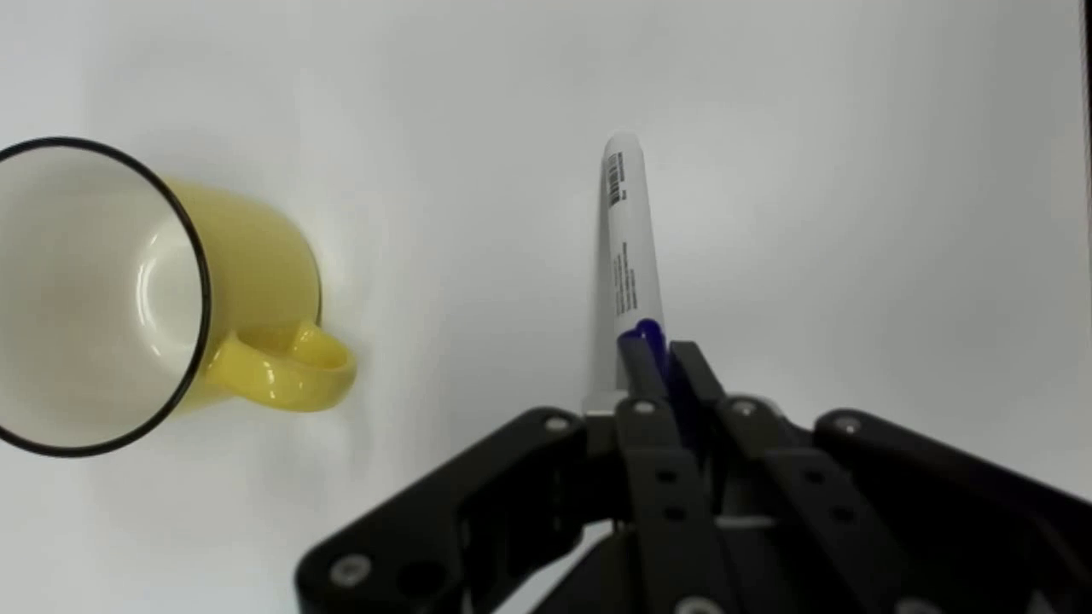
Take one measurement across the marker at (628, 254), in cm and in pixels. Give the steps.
Physical span: about 1.5 cm
Edge pixels: (610, 256), (654, 252)
Apparent span = sqrt((654 - 610)^2 + (256 - 252)^2) = 44 px
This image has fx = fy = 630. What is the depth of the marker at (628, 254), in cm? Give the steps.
Distance = focal length * physical span / apparent span = 630 * 1.5 / 44 = 21.5 cm
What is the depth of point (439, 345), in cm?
26.9
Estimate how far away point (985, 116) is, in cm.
24.2
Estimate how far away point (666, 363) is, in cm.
17.0
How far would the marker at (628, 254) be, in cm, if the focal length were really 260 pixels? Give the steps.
Distance = focal length * physical span / apparent span = 260 * 1.5 / 44 = 8.9 cm
